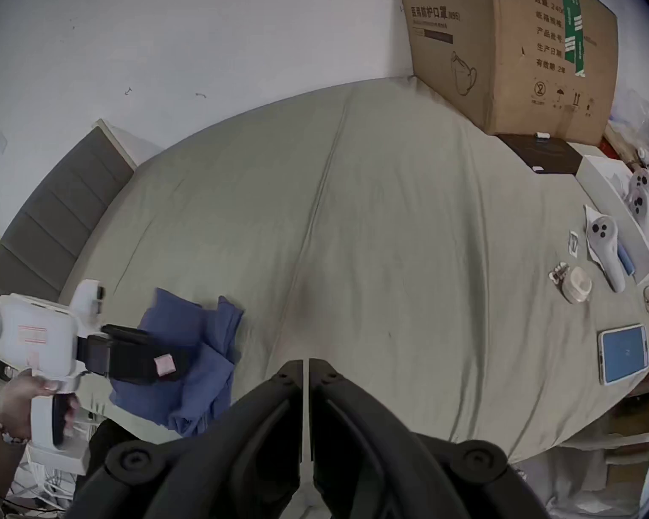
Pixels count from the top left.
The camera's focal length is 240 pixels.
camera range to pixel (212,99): 85 cm.
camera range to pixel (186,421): 23 cm.
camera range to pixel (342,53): 75 cm.
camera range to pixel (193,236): 46 cm.
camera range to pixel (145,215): 59 cm.
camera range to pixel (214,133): 85 cm.
